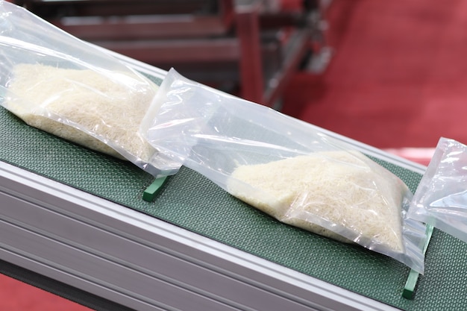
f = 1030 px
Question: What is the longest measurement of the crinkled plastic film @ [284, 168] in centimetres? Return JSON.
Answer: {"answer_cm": 34.0}

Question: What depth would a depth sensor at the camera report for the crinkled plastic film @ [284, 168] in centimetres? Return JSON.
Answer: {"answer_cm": 115.6}

